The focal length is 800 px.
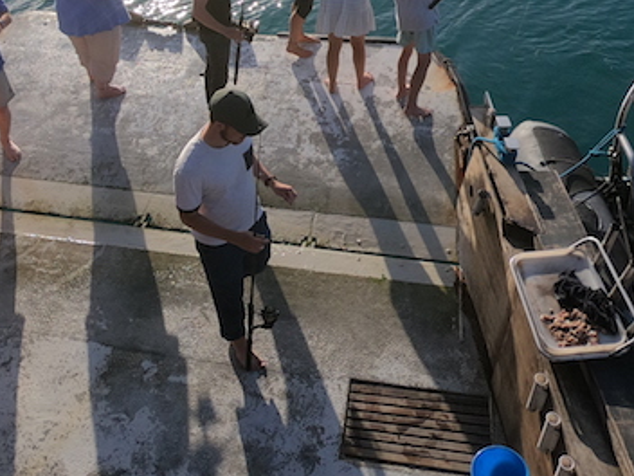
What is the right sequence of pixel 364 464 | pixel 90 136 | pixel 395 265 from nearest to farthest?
pixel 364 464, pixel 395 265, pixel 90 136

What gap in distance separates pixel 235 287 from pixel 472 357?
171 centimetres

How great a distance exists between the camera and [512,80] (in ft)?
40.6

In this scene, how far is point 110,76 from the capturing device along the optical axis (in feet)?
25.1

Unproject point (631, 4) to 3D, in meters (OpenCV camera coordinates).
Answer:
(5.78, -4.28, 14.03)

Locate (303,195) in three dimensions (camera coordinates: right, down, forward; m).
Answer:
(-0.11, -0.37, 6.79)

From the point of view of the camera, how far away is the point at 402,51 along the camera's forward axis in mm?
7227

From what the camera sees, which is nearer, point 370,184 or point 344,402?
point 344,402

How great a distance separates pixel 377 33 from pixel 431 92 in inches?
238

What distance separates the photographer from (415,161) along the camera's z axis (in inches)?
279

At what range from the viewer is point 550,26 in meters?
13.6

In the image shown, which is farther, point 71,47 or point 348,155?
point 71,47

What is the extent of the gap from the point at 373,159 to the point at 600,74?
6939 millimetres

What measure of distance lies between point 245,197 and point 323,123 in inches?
120

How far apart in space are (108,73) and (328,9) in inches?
86.7

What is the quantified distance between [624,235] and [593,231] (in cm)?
65

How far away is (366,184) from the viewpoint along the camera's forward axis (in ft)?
22.5

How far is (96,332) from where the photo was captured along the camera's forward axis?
5608 mm

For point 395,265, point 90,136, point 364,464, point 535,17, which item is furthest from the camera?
point 535,17

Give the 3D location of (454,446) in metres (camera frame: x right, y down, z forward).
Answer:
(0.84, 1.24, 4.99)

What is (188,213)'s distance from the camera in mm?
4443

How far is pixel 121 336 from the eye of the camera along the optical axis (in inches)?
220
